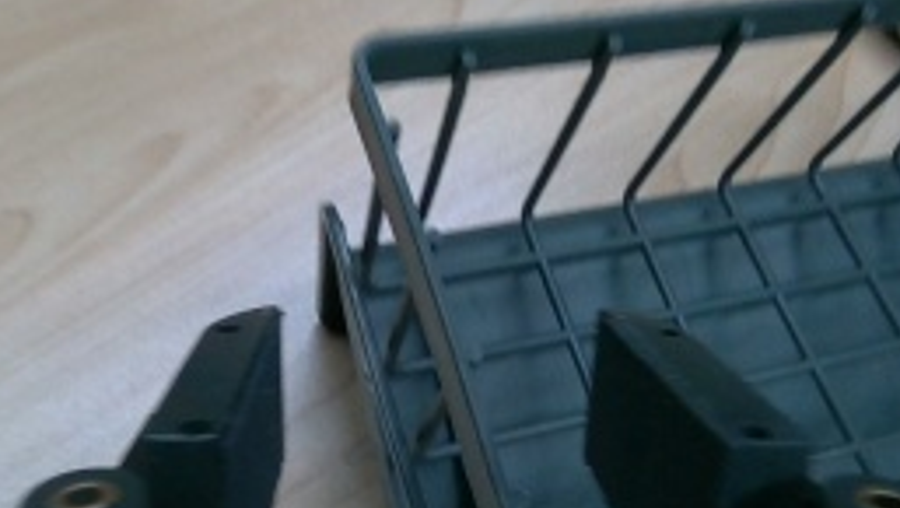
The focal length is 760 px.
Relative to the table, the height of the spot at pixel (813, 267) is thirty-four millimetres.
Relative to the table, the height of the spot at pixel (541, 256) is thirty-eight millimetres.
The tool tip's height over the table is ninety millimetres.
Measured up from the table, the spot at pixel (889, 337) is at thirty-three millimetres.
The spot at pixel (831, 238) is thirty-five millimetres above the table.
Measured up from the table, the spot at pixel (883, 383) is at thirty-two millimetres.
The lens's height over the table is one hundred ninety-five millimetres.
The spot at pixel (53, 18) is zero millimetres above the table.
